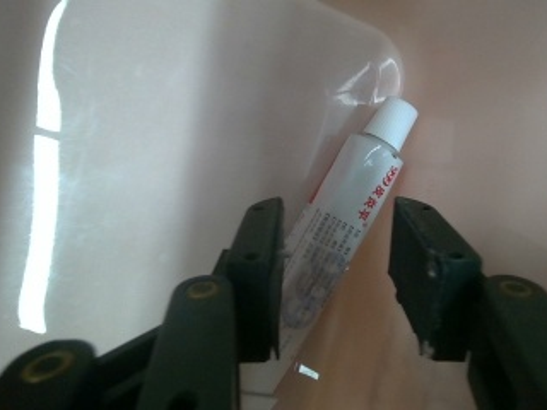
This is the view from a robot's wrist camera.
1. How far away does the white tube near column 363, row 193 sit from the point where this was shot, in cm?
About 13.0 centimeters.
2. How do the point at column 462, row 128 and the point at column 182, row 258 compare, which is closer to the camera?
The point at column 462, row 128.
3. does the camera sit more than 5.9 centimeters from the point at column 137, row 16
yes
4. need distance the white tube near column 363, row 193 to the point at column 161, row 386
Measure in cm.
My estimate is 9.7 centimeters.
